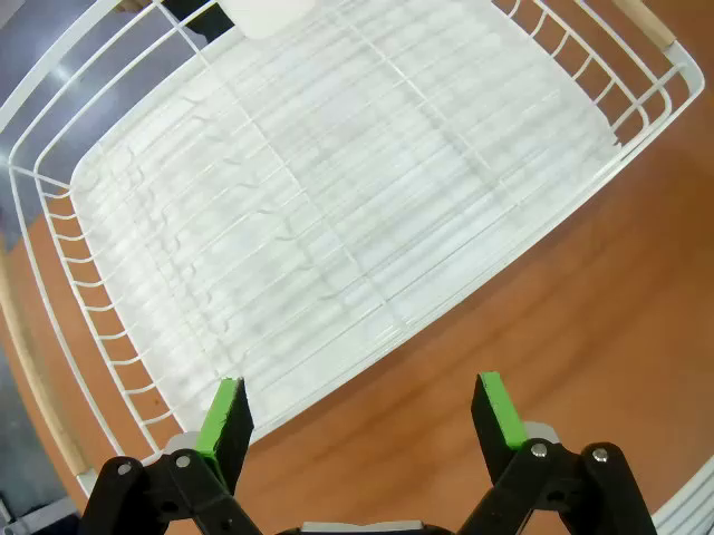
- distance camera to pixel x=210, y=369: 29.5 centimeters
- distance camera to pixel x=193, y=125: 31.9 centimeters
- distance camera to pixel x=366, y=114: 30.2 centimeters
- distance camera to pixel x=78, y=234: 32.3 centimeters
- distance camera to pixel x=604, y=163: 27.6 centimeters
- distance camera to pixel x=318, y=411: 28.3 centimeters
